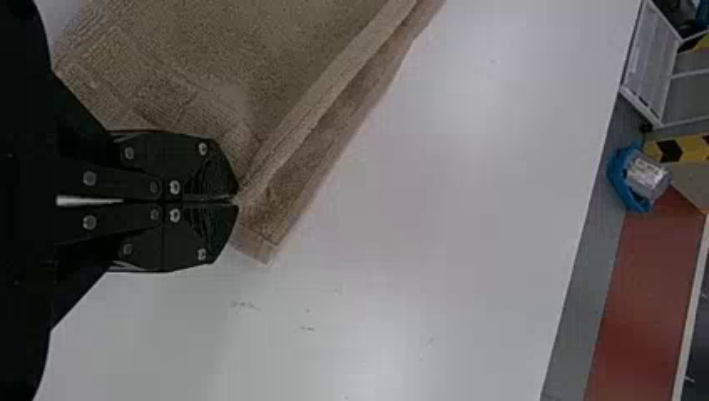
Q1. What's the camera depth reading for the towel at [251, 76]?
A) 23.2 cm
B) 47.0 cm
C) 95.3 cm
A1. A) 23.2 cm

Q2. quick check: pixel [303, 166] or pixel [398, 139] closer to cam?
A) pixel [398, 139]
B) pixel [303, 166]
A2. B) pixel [303, 166]

Q3. the depth at pixel [644, 221]?
A) 194.8 cm
B) 116.9 cm
A3. A) 194.8 cm

Q4. Which object lies further away from the lens, pixel [74, 72] or pixel [367, 309]?
A) pixel [74, 72]
B) pixel [367, 309]
A4. B) pixel [367, 309]

Q5. Estimate how far from the lens pixel [601, 144] is.
A) 41.9 cm
B) 27.1 cm
A5. A) 41.9 cm

Q6. What's the range from the camera to pixel [402, 45]?
A) 27.7 cm
B) 47.9 cm
A6. A) 27.7 cm

